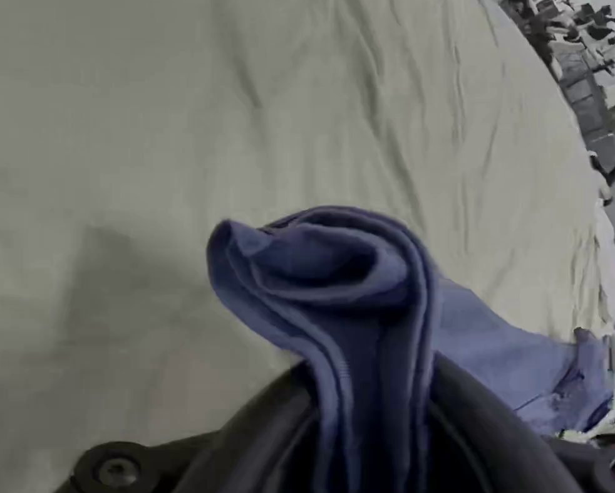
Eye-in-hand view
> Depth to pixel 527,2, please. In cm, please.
447.5
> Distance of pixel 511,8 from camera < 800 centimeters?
Yep.
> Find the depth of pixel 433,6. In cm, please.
40.7
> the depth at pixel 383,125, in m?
0.270
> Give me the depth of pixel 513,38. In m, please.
0.715
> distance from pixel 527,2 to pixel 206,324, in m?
7.253
